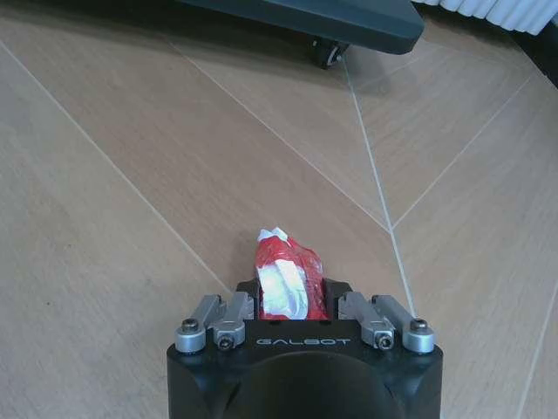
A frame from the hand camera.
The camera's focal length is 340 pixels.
farther from viewpoint the floor near [131, 193] vs pixel [345, 147] ... pixel [345, 147]
farther from viewpoint pixel [28, 168] vs pixel [313, 199] ... pixel [313, 199]
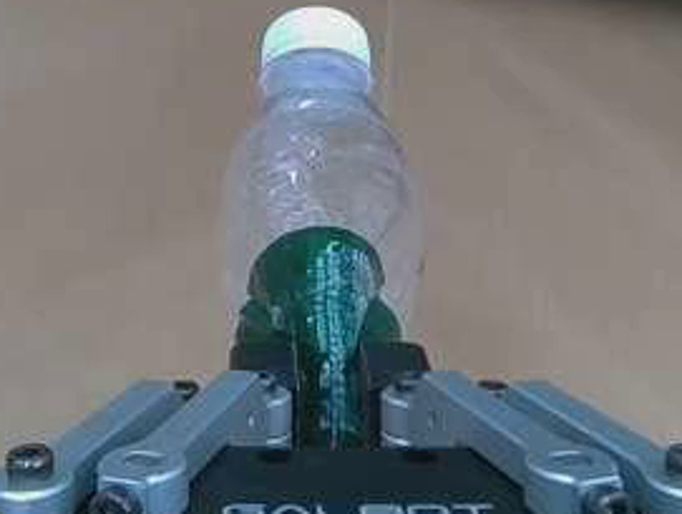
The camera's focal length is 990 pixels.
farther from viewpoint pixel [104, 273] vs pixel [217, 34] ... pixel [217, 34]
farther from viewpoint pixel [61, 379] vs pixel [572, 71] ... pixel [572, 71]
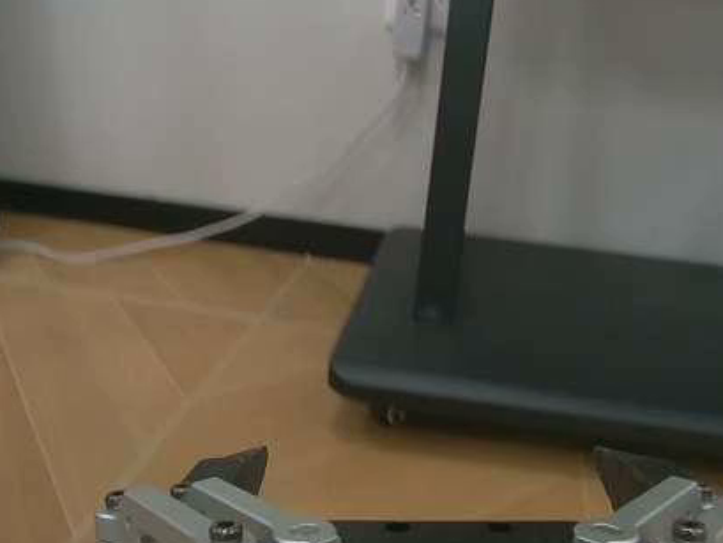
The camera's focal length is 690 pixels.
farther from viewpoint pixel [679, 391] vs pixel [147, 34] ... pixel [147, 34]
farther from viewpoint pixel [644, 435] vs the floor near [53, 404] ... the floor near [53, 404]
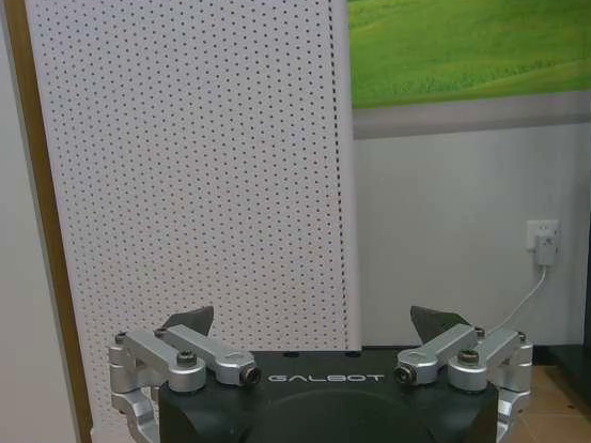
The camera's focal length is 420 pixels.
farther from viewpoint pixel [78, 132] vs pixel [578, 179] ... pixel [578, 179]
